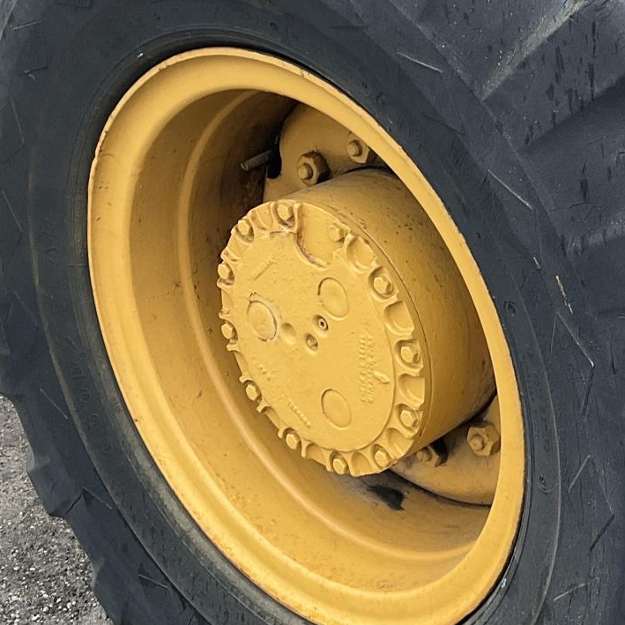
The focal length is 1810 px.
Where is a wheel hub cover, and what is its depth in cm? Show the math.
Position in the image: (350, 324)
Edge pixels: (293, 194), (410, 451)
Size in pixels = sqrt((410 - 293)**2 + (451 - 194)**2) = 282 px
True size ~ 29.1 cm
Distance = focal length * true size / size in pixels = 1810 * 29.1 / 282 = 186.8 cm
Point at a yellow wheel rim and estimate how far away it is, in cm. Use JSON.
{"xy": [288, 391], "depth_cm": 193.7}
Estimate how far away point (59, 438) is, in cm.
210.8
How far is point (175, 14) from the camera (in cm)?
176.1
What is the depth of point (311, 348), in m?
1.900
